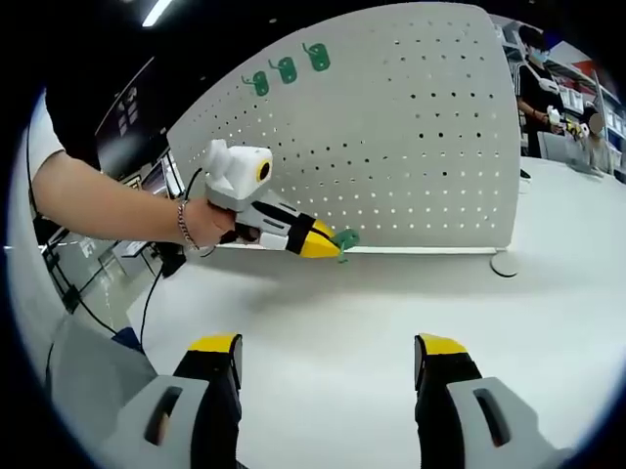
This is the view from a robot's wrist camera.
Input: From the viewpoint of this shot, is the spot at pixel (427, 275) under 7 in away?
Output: no
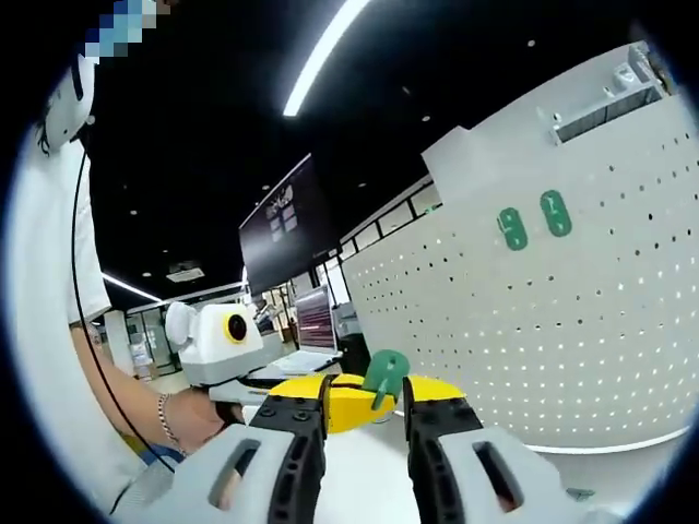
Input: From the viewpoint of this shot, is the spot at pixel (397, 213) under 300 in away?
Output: yes
